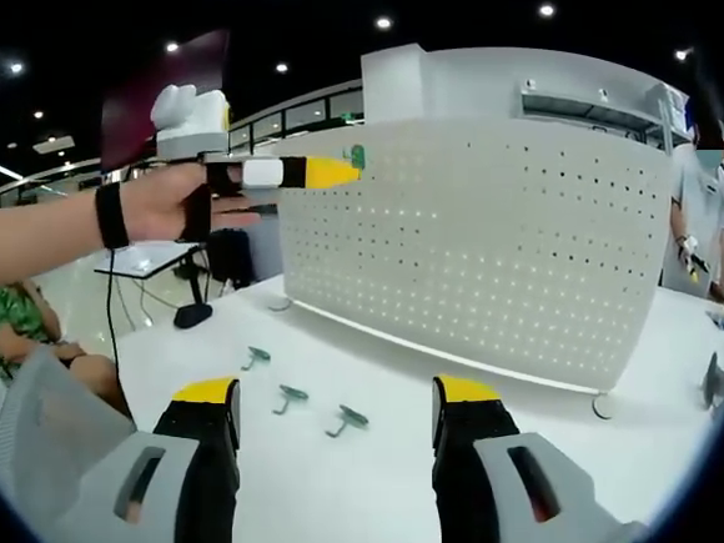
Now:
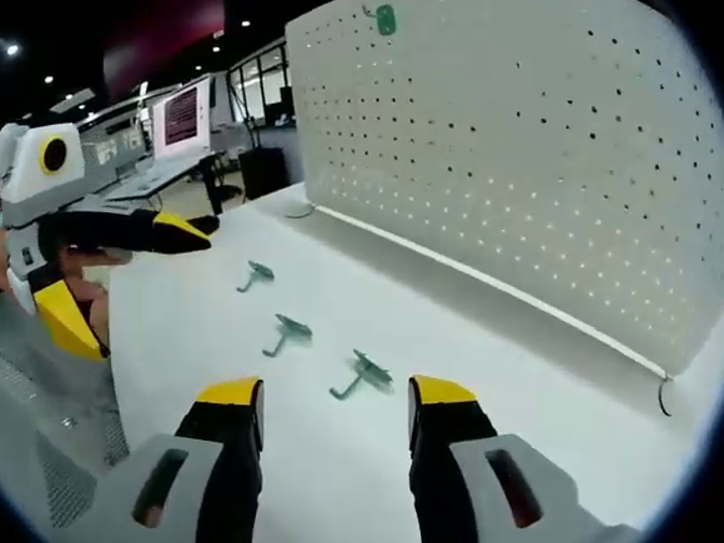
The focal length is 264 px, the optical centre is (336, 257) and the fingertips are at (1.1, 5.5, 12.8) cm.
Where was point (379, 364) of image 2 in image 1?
[358, 412]
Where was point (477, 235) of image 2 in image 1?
[437, 312]
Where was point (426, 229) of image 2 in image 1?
[393, 314]
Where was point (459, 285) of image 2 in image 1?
[423, 362]
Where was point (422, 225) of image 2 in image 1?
[389, 311]
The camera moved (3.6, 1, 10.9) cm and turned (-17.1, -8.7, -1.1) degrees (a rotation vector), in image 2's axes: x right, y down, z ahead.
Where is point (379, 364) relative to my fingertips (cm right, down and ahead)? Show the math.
In image 1: (358, 412)
Lens distortion: too large to triangulate
Depth ≈ 22.1 cm
Right of the camera ≈ 3.9 cm
Down from the camera ≈ 9.5 cm
From the fingertips = (right, down, depth) - fingertips = (3.9, 9.5, 22.1) - (1.1, 5.5, 12.8) = (2.8, 4.0, 9.3) cm
Would the fingertips close on that exact spot? no
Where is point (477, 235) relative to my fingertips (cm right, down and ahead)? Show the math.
In image 1: (437, 312)
Lens distortion: too large to triangulate
Depth ≈ 27.8 cm
Right of the camera ≈ 16.6 cm
Down from the camera ≈ -2.6 cm
From the fingertips = (right, down, depth) - fingertips = (16.6, -2.6, 27.8) - (1.1, 5.5, 12.8) = (15.5, -8.1, 15.0) cm
Would the fingertips close on that exact spot? no
